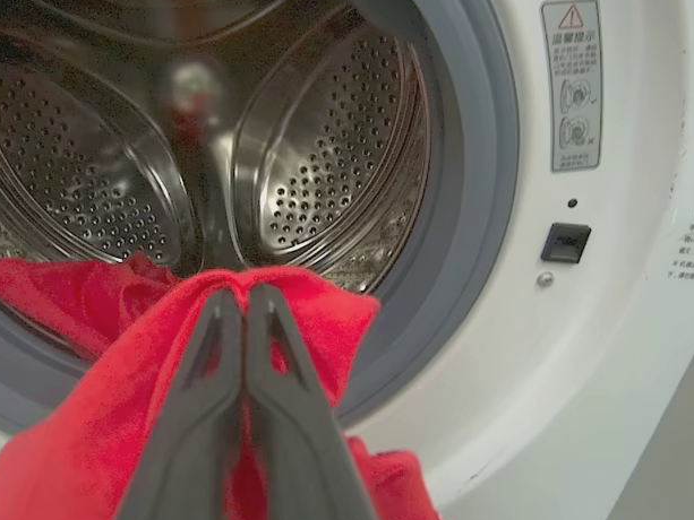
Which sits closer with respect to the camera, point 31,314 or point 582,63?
point 582,63

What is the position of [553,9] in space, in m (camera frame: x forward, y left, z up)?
(0.229, -0.083, 0.101)

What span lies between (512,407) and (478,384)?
23 mm

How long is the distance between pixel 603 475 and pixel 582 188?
7.36 inches

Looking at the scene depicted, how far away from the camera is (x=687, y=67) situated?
241 mm

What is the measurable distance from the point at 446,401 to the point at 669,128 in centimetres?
17.6

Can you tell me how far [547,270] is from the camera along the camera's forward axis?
298mm

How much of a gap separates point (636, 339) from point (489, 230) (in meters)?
0.104

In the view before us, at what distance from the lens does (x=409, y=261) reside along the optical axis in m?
0.311

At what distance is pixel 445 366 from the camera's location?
1.041 ft

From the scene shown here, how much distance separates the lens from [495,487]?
0.349 m

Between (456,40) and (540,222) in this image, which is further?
(540,222)

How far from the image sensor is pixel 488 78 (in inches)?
9.29

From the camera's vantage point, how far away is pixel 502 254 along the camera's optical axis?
0.290 metres

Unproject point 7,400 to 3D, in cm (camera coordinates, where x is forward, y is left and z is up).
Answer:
(26.0, 16.9, -7.2)

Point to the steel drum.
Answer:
(172, 94)

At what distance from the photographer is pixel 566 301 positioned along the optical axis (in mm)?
310
